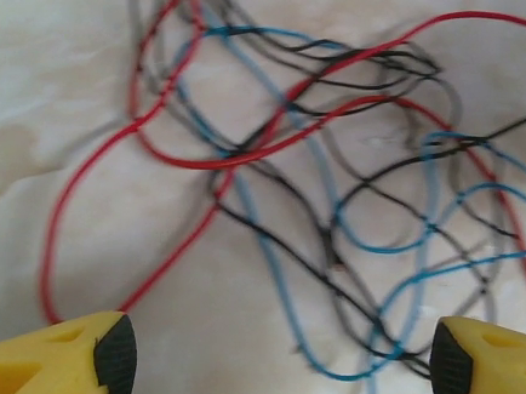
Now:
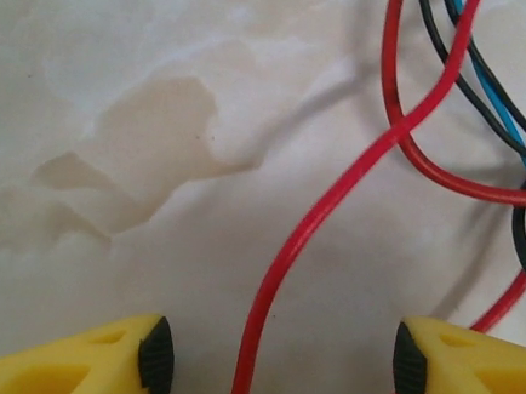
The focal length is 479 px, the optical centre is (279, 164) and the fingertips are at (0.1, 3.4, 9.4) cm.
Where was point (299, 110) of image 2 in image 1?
[86, 137]
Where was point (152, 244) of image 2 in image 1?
out of view
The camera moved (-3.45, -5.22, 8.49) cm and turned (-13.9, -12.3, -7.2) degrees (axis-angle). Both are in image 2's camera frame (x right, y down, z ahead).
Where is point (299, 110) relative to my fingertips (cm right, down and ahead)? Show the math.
Same point in image 1: (86, 137)
Lens distortion: small
Without the rotation = (86, 137) rotated by (13.9, 12.3, 7.2) degrees = (203, 4)
Shift in y = 4 − 110 = -106 px
Pixels from centre = 4 − 164 = -160 px
Depth = (focal length × move down − pixels from centre × move ahead) / shift = (479 × (-5.22) − (-160) × 8.49) / (-106) = (-2500.38 − (-1358.4)) / (-106) = -1141.98 / (-106) = 10.8 cm
Right of the camera = (x − centre x) × depth / focal length = (299 − 279) × 10.8 / 479 = 0.5 cm
Down from the camera = (y − centre y) × depth / focal length = (110 − 164) × 10.8 / 479 = -1.2 cm
From the fingertips = (right, down, depth) − fingertips = (0.5, -1.2, 10.8) − (0.1, 3.4, 9.4) = (0.4, -4.6, 1.4) cm
Would the fingertips close on that exact spot? no
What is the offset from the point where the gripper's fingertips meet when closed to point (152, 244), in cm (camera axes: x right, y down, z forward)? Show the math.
Same point in image 1: out of view, so can't triangulate
Estimated depth ≈ 9.8 cm
Right of the camera = (x − centre x) × depth / focal length = (152 − 279) × 9.8 / 479 = -2.6 cm
Down from the camera = (y − centre y) × depth / focal length = (244 − 164) × 9.8 / 479 = 1.6 cm
From the fingertips = (right, down, depth) − fingertips = (-2.6, 1.6, 9.8) − (0.1, 3.4, 9.4) = (-2.7, -1.8, 0.4) cm
Would the fingertips close on that exact spot? maybe
